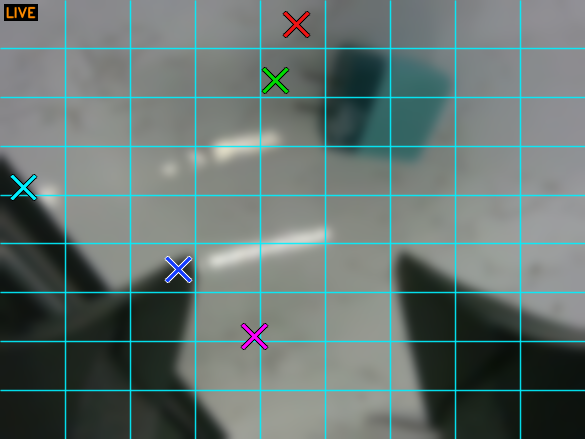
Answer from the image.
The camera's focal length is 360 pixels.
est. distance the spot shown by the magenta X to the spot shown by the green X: 0.183 m
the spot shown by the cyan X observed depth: 0.180 m
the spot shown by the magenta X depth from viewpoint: 0.265 m
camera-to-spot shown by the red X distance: 0.147 m
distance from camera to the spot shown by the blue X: 0.130 m
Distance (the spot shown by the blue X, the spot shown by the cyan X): 0.114 m
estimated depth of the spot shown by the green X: 0.159 m
